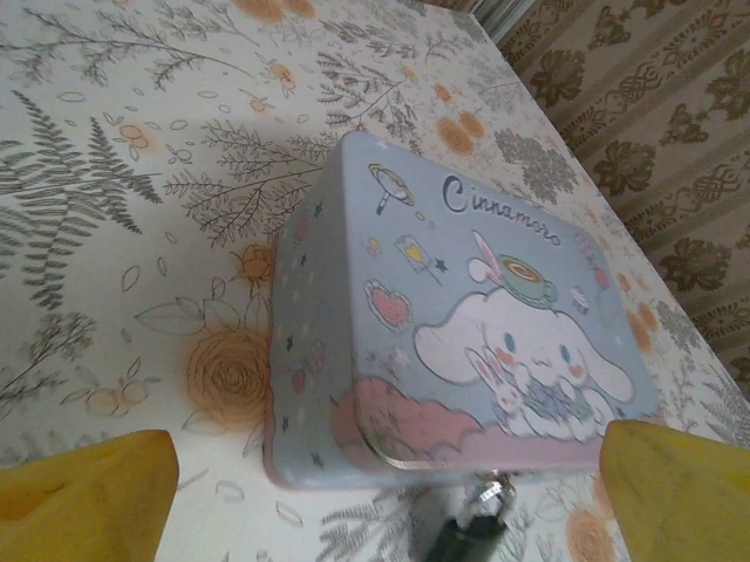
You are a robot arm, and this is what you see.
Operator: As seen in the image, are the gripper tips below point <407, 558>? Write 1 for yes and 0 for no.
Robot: 0
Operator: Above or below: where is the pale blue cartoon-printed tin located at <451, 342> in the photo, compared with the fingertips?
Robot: above
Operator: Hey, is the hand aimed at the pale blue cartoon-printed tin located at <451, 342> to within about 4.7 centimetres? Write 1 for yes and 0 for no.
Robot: 1
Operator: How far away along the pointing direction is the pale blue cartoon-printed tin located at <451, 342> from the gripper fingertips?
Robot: 6.4 centimetres
